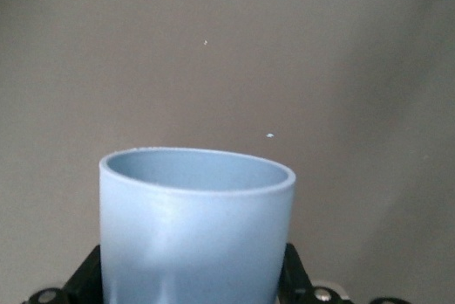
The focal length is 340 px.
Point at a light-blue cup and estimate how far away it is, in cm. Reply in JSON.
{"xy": [194, 219], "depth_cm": 10.3}
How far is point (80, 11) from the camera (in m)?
0.484
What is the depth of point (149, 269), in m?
0.110
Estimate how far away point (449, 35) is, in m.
0.449
